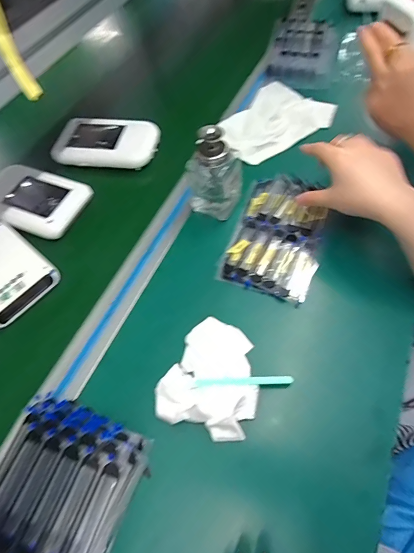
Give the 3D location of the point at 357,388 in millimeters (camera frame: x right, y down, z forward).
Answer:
(226, 169, 512)

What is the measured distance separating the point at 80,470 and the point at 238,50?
0.726 m

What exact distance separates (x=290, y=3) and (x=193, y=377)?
72.5 centimetres

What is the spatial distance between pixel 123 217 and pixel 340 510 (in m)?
0.559

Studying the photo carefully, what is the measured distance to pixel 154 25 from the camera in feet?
2.753

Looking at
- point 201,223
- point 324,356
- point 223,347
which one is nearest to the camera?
point 223,347

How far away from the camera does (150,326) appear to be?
436 mm

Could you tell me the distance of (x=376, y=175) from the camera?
0.353 metres

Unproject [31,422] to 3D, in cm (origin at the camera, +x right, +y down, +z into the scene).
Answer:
(-15.6, 13.0, 30.3)

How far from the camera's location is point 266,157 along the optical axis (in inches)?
19.94

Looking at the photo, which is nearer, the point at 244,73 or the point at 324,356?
the point at 324,356

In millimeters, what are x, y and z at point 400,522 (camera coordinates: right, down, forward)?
(193, 246, 340)

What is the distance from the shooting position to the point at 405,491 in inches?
14.44

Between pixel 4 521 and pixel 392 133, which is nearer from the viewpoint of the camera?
pixel 4 521

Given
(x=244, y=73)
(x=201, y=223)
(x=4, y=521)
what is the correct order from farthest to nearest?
1. (x=244, y=73)
2. (x=201, y=223)
3. (x=4, y=521)

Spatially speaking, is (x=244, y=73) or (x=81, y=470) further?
(x=244, y=73)

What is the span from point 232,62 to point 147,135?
28.4cm

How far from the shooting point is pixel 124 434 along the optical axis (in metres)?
0.305

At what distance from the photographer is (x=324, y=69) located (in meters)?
0.604

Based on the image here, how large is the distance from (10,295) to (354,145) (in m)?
0.425

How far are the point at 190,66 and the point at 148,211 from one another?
1.183 ft

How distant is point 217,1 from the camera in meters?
0.850

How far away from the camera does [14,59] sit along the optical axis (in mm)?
216
